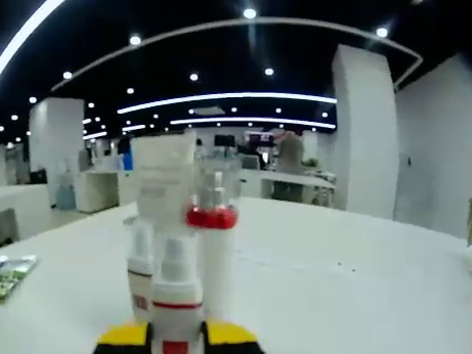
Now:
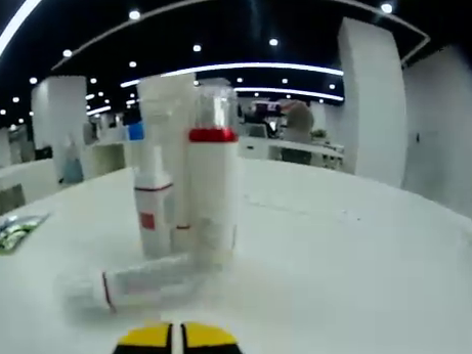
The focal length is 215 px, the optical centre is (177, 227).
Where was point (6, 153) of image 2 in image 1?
[2, 171]
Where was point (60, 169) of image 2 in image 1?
[54, 195]
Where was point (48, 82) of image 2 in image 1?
[47, 103]
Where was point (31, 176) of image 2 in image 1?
[24, 201]
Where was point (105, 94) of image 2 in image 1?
[102, 120]
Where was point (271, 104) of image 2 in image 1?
[264, 135]
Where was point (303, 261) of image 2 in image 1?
[295, 328]
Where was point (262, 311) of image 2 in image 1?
out of view
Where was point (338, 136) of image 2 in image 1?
[330, 164]
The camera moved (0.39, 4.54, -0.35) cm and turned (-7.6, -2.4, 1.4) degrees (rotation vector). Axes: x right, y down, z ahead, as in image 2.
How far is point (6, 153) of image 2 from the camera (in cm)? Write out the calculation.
In image 1: (2, 171)
Lens distortion: too large to triangulate
Depth ≈ 377.0 cm
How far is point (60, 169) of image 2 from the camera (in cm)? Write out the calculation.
In image 1: (54, 195)
Lens distortion: too large to triangulate
Depth ≈ 391.2 cm
